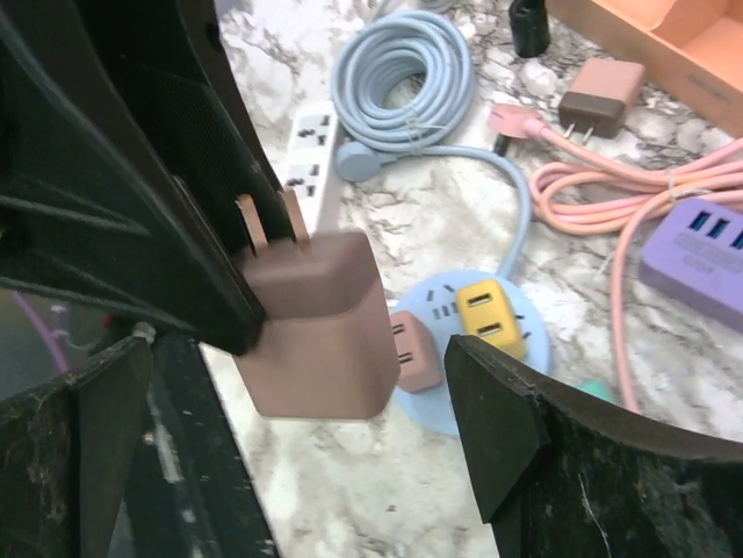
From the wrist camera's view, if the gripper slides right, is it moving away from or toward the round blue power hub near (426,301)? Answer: toward
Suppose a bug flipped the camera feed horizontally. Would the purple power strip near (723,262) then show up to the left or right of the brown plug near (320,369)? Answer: left
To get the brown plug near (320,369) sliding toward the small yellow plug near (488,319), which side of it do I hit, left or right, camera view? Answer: left
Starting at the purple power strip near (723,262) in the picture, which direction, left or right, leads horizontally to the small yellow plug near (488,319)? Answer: left
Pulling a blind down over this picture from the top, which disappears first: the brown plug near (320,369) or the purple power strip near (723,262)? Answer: the purple power strip
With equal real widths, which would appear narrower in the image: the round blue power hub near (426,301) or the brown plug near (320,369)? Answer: the round blue power hub
